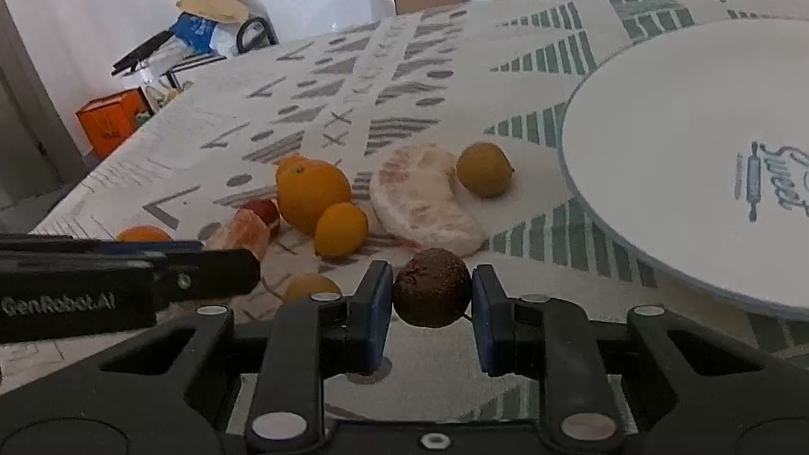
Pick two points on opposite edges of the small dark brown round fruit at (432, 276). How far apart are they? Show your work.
Real span ~ 2.0 cm
Edges: (432, 248), (432, 328)
Span in pixels = 328 - 248 = 80 px
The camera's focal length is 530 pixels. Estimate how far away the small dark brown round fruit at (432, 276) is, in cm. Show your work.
Distance = focal length * real span / span in pixels = 530 * 2.0 / 80 = 13.2 cm
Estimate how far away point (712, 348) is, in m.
0.07
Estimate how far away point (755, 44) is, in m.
0.25
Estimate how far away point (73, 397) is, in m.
0.05
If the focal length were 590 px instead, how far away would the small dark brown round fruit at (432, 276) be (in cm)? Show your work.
Distance = focal length * real span / span in pixels = 590 * 2.0 / 80 = 14.8 cm
